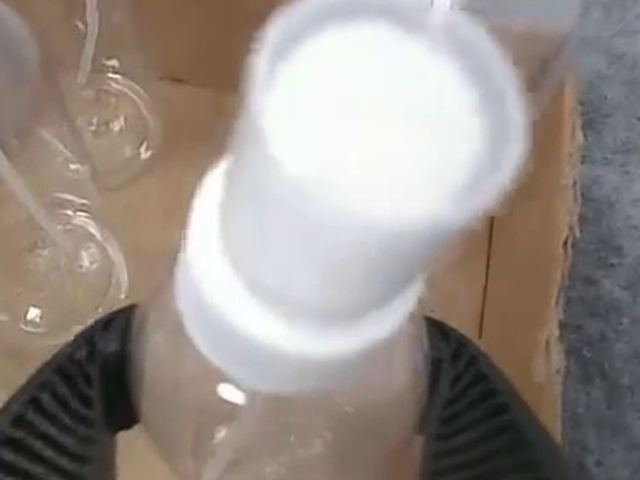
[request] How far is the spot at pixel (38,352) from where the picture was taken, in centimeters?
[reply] 20.8
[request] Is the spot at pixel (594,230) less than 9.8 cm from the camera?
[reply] no
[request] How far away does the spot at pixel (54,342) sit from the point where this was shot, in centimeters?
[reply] 20.9
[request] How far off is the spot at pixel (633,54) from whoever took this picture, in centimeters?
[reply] 25.0
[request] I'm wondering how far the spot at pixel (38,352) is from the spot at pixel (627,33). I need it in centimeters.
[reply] 20.5
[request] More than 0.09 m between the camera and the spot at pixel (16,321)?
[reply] yes
